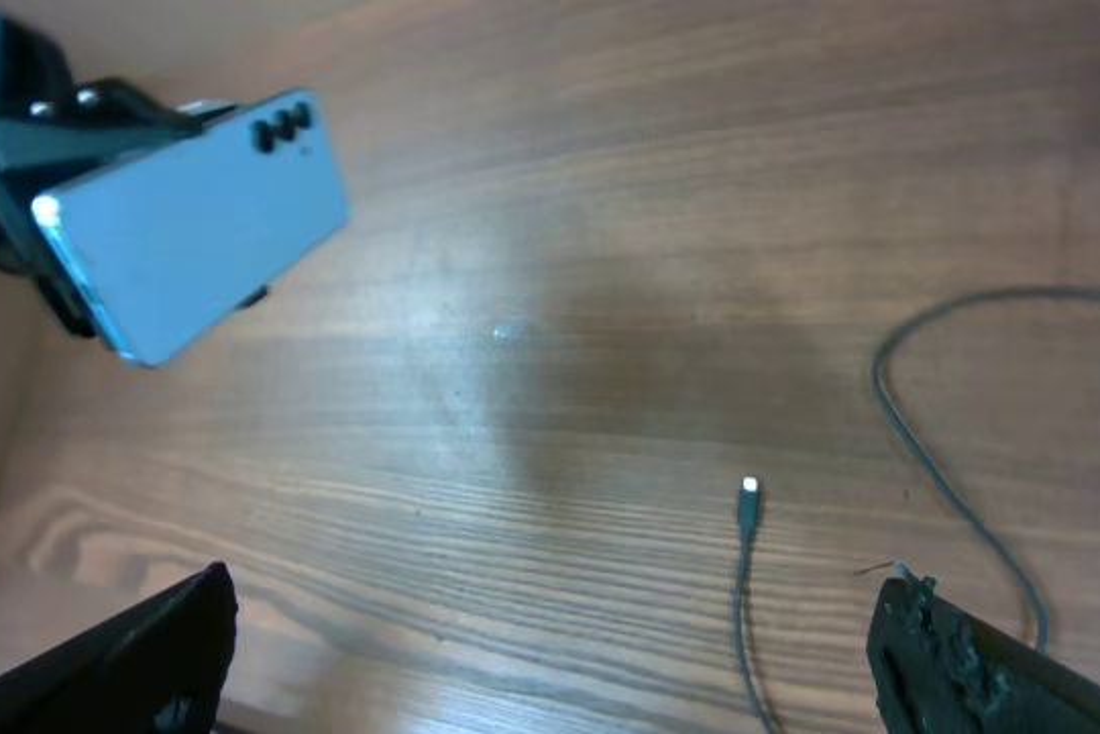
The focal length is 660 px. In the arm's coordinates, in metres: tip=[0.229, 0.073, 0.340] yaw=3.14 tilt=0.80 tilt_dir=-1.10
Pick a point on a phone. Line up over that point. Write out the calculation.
Phone: pixel (178, 227)
Where the gripper would land: (799, 563)
Error right in the picture ≈ -0.185 m
Error up in the picture ≈ 0.126 m
Picture right, in the arm's axes = (cos(yaw), sin(yaw)) = (cos(3.14), sin(3.14)) = (-1.000, 0.002)
Picture up, in the arm's axes = (-sin(yaw), cos(yaw)) = (-0.002, -1.000)
Move = error right * picture right + error up * picture up = -0.185 * (-1.000, 0.002) + 0.126 * (-0.002, -1.000) = (0.185, -0.126) m
Goal = tip + move = (0.229, 0.073) + (0.185, -0.126) = (0.414, -0.053) m
Distance to move = sqrt(0.185^2 + (-0.126)^2) = 0.224 m
Already lined up (within 0.02 m)? 0.224 >= 0.02, so no
